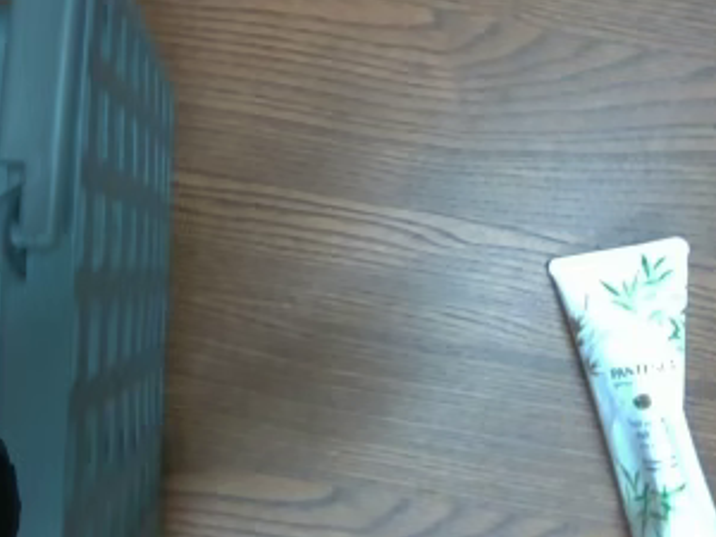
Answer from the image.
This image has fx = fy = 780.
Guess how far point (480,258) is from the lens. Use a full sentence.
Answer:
Point (480,258) has a depth from the camera of 17.9 inches.
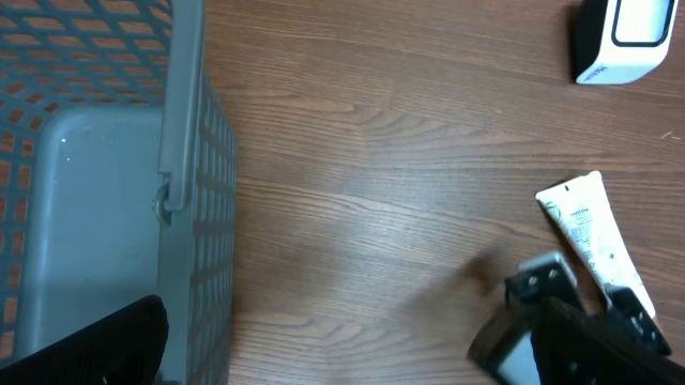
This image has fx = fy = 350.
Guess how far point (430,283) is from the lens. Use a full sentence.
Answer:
Point (430,283) has a depth from the camera of 17.9 inches.
